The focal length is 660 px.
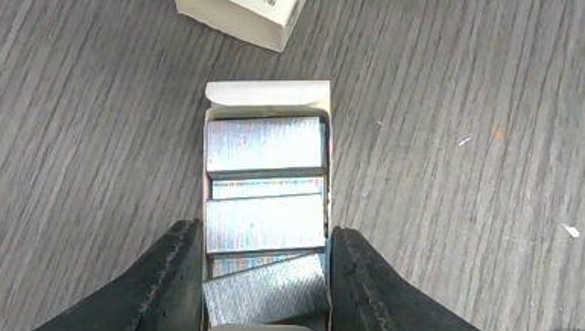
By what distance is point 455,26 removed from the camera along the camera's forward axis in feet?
0.574

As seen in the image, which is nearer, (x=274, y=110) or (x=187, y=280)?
(x=187, y=280)

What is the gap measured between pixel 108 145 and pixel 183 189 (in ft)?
0.075

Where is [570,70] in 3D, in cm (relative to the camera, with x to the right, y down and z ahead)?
(7.2, -2.5, 17.1)

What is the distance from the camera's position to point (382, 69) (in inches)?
6.75

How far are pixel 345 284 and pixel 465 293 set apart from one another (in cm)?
5.9

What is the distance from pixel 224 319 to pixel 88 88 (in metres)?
0.072

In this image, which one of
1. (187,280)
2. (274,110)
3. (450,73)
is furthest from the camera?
(450,73)

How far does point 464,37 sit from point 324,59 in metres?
0.037

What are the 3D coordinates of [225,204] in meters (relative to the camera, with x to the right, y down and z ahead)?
(-0.015, 0.009, 0.146)

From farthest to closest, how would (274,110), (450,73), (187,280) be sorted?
(450,73)
(274,110)
(187,280)

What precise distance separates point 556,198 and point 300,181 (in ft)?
0.206

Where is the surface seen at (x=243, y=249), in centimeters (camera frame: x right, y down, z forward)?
(-1.1, 1.8, 14.4)

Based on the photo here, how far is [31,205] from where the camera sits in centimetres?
16.1

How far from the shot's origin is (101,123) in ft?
0.549

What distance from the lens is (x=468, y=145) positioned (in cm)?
16.5

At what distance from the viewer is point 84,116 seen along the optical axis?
168 millimetres

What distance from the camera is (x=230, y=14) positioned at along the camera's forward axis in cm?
16.4

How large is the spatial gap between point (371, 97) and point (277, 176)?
0.036 metres

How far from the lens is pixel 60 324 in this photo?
0.288 ft

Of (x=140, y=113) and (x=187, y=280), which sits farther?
(x=140, y=113)

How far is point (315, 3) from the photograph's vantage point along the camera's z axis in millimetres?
178
